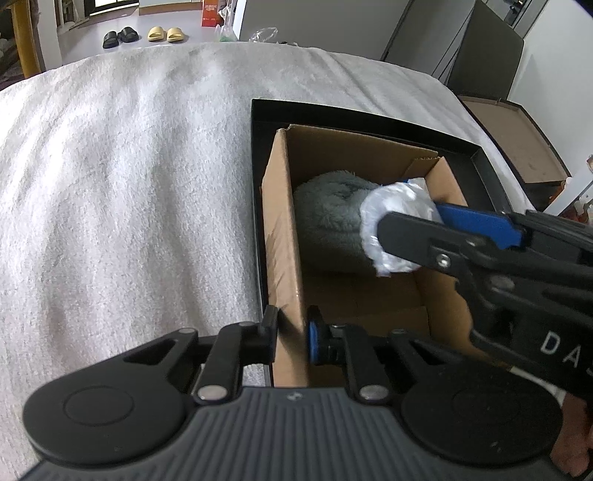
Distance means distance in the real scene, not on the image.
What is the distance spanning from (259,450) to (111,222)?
0.826 feet

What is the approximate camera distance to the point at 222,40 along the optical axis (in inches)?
41.34

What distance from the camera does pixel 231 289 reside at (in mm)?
219

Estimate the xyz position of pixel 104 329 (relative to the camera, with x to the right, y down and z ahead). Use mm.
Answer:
(-152, 67, 177)

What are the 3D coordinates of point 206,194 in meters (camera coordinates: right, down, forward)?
(-0.085, -0.051, 0.259)

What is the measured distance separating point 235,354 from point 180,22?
2.276 meters

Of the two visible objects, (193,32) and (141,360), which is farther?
(193,32)

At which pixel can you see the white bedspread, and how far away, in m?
(129, 185), 0.244 m

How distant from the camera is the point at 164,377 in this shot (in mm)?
61

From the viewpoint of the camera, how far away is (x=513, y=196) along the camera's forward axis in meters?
0.411

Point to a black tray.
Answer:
[370, 118]

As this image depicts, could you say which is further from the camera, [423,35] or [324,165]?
[423,35]

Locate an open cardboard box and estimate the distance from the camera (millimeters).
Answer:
(283, 237), 154 millimeters

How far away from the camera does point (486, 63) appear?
1.903 feet

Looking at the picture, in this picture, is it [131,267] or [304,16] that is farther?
[304,16]

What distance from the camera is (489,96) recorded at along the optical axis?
2.051 feet

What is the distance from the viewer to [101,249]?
20.6cm

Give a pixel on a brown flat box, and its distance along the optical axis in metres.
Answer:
[515,144], 0.557 metres

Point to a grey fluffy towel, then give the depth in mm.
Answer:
[328,211], 190 mm

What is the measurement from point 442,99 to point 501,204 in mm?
329

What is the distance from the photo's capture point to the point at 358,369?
0.229ft

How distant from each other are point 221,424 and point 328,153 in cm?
19.6
